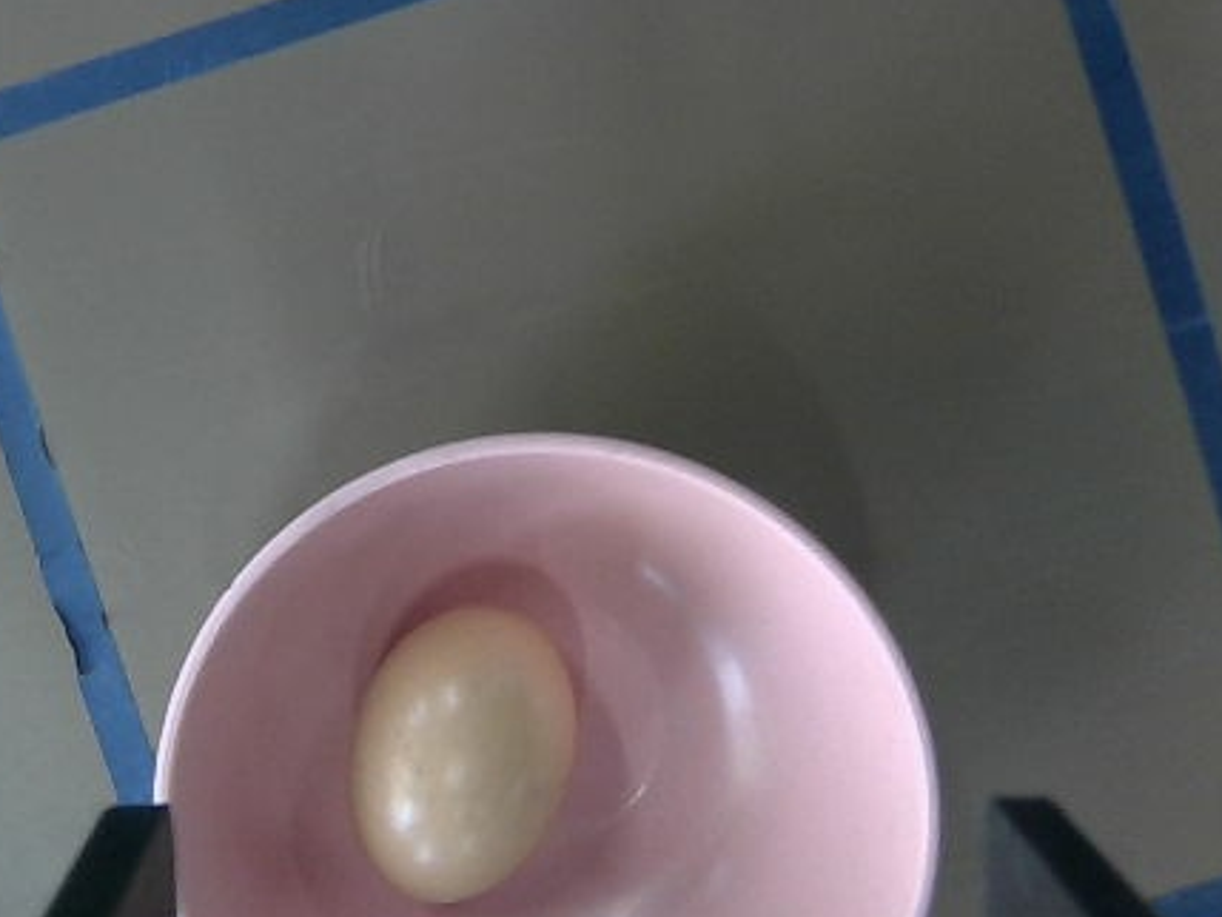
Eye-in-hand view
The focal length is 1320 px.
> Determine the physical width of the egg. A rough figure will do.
~4 cm
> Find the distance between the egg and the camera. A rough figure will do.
~25 cm
